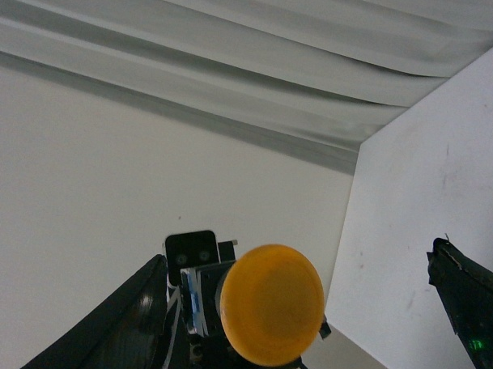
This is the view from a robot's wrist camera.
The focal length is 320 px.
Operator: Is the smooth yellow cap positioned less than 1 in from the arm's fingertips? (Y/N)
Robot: Y.
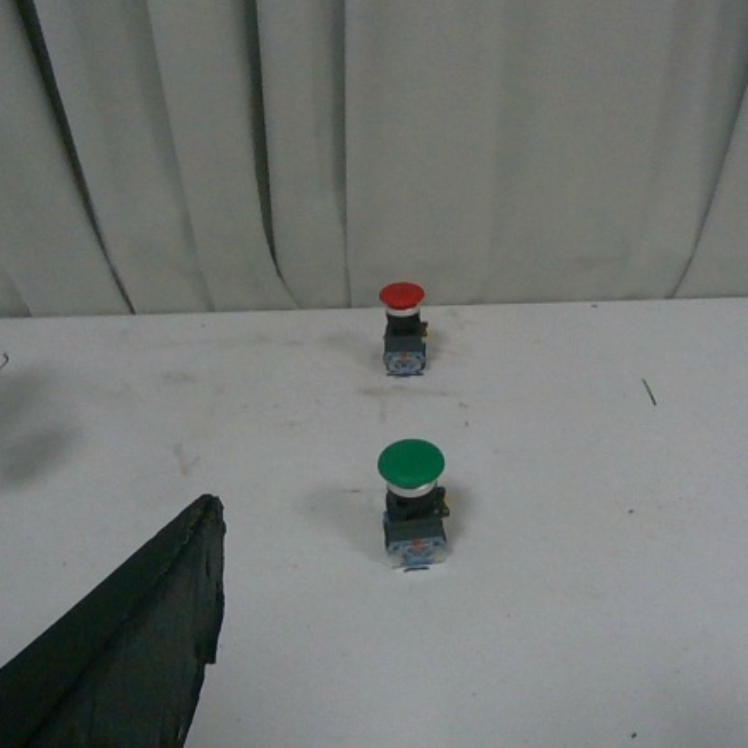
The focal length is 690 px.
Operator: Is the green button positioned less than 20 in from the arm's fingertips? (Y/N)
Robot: Y.
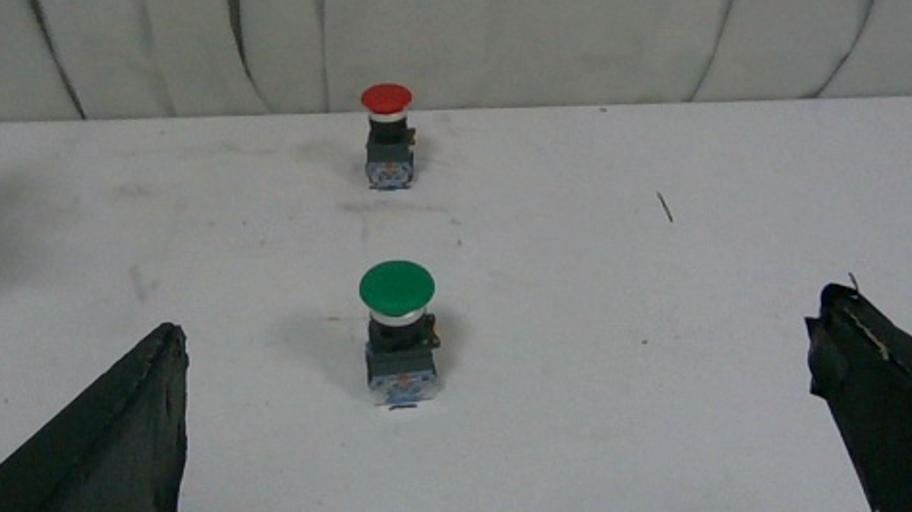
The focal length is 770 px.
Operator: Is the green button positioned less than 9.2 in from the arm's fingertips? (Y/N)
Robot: N.
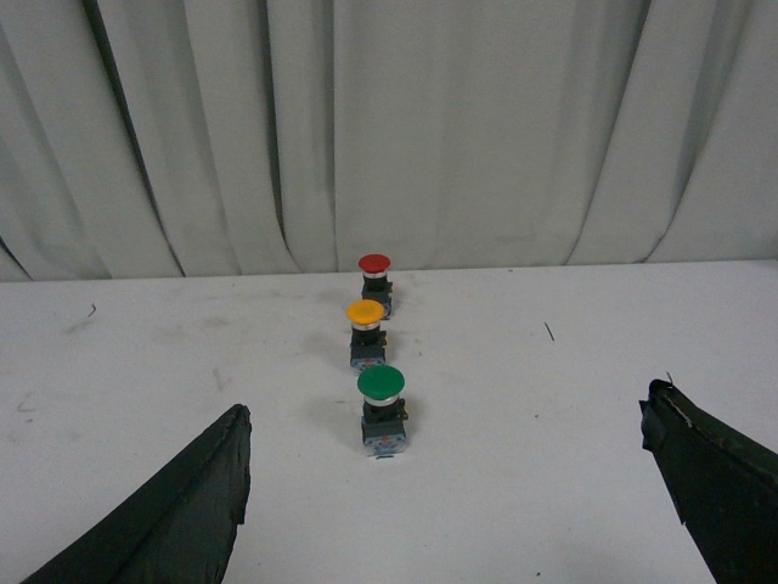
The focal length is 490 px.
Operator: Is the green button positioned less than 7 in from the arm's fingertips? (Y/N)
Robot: N.
